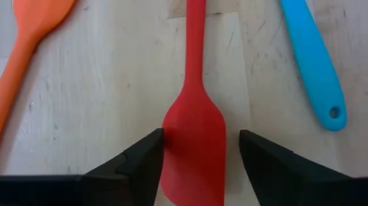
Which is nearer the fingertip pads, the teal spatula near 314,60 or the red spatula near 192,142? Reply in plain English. The red spatula is the nearer one.
